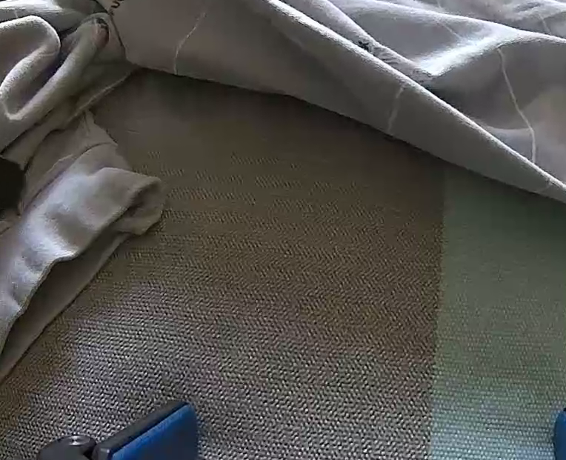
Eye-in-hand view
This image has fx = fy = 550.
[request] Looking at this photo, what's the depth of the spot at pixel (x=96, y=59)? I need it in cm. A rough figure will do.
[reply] 21
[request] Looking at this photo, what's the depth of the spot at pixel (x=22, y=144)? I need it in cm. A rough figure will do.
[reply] 19
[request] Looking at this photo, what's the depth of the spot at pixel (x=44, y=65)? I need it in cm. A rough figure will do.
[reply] 19
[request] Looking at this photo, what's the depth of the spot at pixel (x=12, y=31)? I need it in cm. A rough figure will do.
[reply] 18
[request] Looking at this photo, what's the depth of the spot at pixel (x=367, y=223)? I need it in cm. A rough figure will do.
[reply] 18
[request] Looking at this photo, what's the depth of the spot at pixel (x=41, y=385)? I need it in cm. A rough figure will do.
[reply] 16
